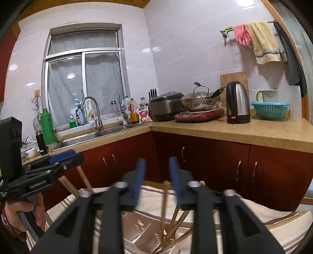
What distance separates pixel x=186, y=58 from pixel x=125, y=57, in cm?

Just about 78.4 centimeters.

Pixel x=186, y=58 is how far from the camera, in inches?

44.5 inches, roughly.

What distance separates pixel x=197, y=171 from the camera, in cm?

It's 65.0 centimeters away.

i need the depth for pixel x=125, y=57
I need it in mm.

Close to 1327 millimeters.

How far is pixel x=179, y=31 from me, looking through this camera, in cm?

103.6 centimeters, roughly.

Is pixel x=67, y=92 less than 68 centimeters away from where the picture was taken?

no

